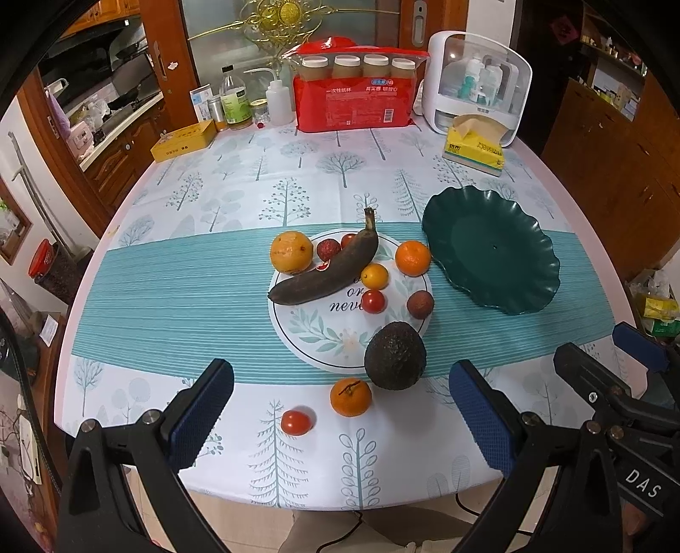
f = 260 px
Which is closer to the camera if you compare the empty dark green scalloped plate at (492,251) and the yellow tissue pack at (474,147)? The empty dark green scalloped plate.
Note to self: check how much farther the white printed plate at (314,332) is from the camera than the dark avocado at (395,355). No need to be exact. 7 centimetres.
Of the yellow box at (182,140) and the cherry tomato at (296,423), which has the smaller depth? The cherry tomato.
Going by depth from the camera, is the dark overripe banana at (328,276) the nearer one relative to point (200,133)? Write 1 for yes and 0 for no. 1
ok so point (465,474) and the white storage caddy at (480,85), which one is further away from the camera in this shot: The white storage caddy at (480,85).
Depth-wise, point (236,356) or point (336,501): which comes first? Point (336,501).
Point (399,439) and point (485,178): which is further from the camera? Point (485,178).
